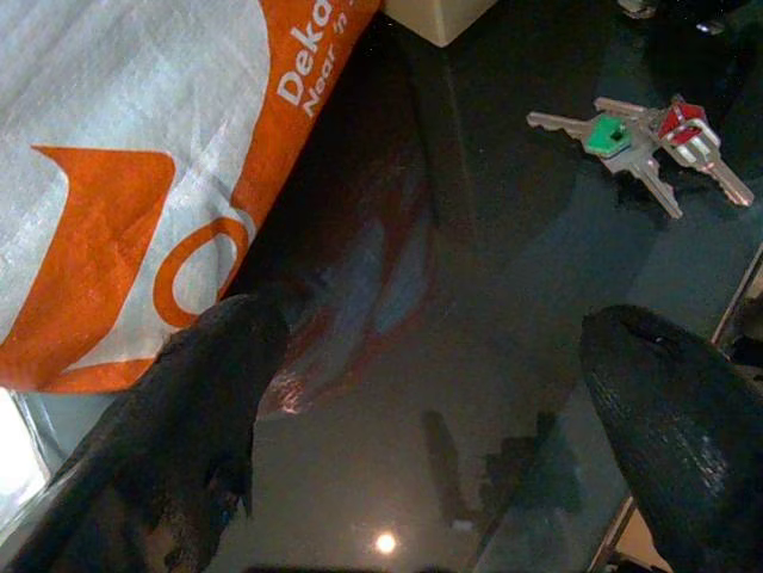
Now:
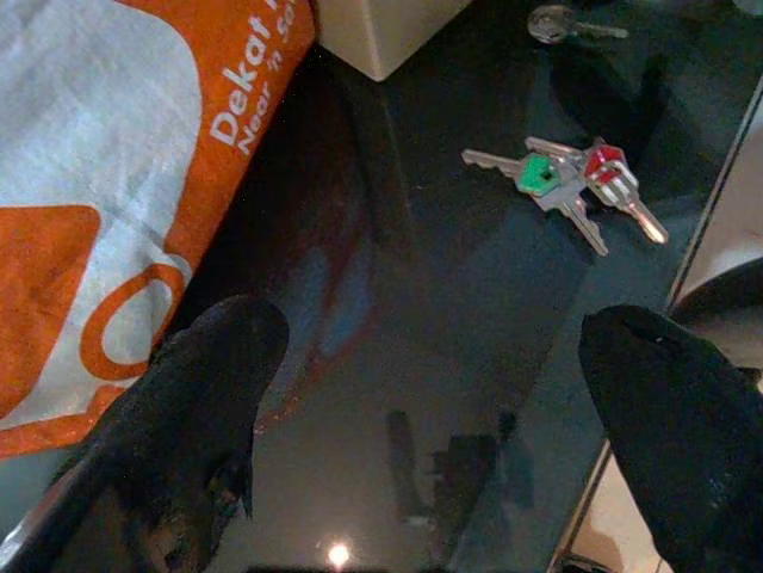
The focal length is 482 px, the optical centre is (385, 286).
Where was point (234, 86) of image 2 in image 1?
[301, 46]
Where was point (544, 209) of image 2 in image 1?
[612, 171]
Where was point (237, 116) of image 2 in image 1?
[303, 76]
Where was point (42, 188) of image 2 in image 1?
[125, 133]
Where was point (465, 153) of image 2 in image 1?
[530, 116]
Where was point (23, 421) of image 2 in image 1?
[102, 361]
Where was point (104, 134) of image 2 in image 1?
[180, 84]
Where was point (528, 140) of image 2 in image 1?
[598, 100]
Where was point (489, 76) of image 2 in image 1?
[558, 38]
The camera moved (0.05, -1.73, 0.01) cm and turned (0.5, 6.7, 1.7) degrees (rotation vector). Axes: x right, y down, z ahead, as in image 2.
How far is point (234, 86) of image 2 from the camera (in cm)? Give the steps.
Match in image 1: (301, 46)
Lens distortion: small
Without the rotation = (301, 46) rotated by (-0.5, -6.7, -1.7) degrees = (235, 48)
Parallax in y = 48 − 86 = -38 px
Pixels from centre = 48 − 286 = -238 px
Depth = (focal length × move down − pixels from centre × move ahead) ÷ parallax = (482 × (-1.73) − (-238) × 0.01) ÷ (-38) = (-833.86 − (-2.38)) ÷ (-38) = -831.48 ÷ (-38) = 21.9 cm
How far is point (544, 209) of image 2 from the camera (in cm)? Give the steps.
Match in image 1: (612, 171)
Lens distortion: small
Without the rotation = (612, 171) rotated by (-0.5, -6.7, -1.7) degrees = (543, 175)
Parallax in y = 175 − 209 = -34 px
Pixels from centre = 175 − 286 = -111 px
Depth = (focal length × move down − pixels from centre × move ahead) ÷ parallax = (482 × (-1.73) − (-111) × 0.01) ÷ (-34) = (-833.86 − (-1.11)) ÷ (-34) = -832.75 ÷ (-34) = 24.5 cm
